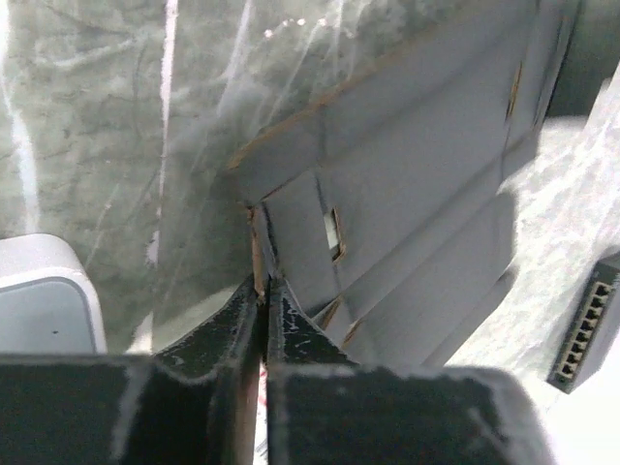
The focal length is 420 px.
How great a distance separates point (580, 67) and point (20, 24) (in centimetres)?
27.8

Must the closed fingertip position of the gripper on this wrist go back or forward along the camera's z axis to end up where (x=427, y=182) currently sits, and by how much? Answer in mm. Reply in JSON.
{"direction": "forward", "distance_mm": 56}

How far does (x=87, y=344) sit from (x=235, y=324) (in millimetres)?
41

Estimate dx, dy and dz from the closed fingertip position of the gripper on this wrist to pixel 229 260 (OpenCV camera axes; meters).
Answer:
(-0.014, -0.008, 0.002)

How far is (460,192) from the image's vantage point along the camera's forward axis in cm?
22.8

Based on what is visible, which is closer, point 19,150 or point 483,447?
point 483,447

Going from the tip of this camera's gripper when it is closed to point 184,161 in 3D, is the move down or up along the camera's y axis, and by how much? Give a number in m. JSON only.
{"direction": "up", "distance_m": 0.040}

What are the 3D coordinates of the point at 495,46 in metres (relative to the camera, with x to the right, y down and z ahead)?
(0.086, -0.087, 0.199)

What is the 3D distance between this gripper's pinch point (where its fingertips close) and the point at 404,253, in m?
0.090

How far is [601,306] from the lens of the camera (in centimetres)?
45.9

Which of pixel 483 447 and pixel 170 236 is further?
pixel 170 236

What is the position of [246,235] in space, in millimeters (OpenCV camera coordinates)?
(-23, 1, 151)

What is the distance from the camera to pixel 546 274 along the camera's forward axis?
37.1 cm

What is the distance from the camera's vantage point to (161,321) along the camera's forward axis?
141 millimetres

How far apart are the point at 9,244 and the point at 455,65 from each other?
18.0cm

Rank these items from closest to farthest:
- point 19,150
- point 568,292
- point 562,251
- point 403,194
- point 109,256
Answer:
point 19,150
point 109,256
point 403,194
point 562,251
point 568,292

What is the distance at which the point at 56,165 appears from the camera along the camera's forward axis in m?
0.104

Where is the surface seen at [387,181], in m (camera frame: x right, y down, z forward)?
(0.033, -0.022, 0.184)

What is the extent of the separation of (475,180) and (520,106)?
4.9 cm

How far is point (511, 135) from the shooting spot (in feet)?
0.797

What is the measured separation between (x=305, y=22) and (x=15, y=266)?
4.34 inches

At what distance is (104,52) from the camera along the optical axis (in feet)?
0.336

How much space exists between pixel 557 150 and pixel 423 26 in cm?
17.6

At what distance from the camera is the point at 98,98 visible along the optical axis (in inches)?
4.13

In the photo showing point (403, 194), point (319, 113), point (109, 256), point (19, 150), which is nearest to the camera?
point (19, 150)

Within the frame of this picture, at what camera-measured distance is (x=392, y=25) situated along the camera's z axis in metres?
0.160
